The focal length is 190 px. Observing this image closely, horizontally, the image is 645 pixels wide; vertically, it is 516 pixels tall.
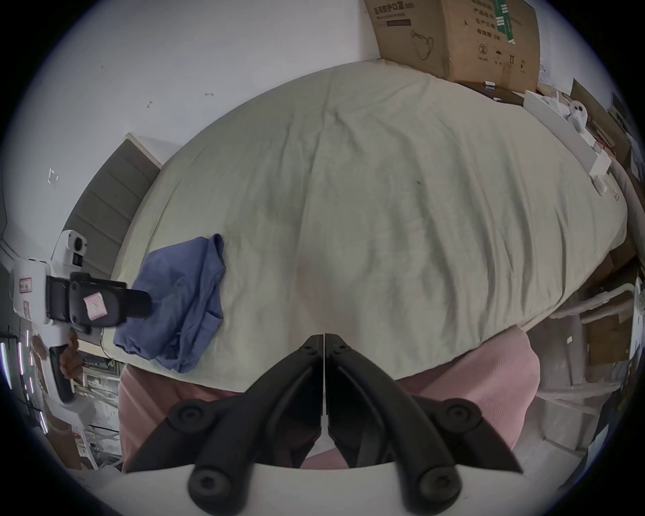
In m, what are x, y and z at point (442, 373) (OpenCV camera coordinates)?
(0.102, 0.098, 0.122)

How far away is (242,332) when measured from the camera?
18.5 cm

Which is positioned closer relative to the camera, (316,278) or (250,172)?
(316,278)

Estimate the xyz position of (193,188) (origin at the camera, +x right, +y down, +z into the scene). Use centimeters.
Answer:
(-32.9, -17.9, 39.5)

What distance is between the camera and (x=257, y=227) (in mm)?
241

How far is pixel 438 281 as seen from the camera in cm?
14.7

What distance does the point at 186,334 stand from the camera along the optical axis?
0.615ft

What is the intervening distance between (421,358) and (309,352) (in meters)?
0.106

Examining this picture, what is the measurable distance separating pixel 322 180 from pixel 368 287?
155 millimetres

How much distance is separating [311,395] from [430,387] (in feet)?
0.391

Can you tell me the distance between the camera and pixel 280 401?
50mm

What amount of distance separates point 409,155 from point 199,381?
0.404 metres

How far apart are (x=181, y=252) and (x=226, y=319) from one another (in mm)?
132

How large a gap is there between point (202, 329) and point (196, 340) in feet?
0.061

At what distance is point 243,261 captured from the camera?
224mm

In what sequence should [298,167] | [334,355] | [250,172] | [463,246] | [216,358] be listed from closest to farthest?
[334,355]
[463,246]
[216,358]
[298,167]
[250,172]

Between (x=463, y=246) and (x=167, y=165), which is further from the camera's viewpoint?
(x=167, y=165)

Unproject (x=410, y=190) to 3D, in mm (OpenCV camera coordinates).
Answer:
(99, -77, 193)

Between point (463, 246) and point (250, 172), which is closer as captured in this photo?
point (463, 246)

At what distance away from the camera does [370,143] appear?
0.247 m

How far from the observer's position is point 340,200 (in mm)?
216

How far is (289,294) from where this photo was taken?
186 millimetres

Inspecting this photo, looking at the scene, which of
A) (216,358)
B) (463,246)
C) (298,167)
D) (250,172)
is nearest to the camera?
(463,246)
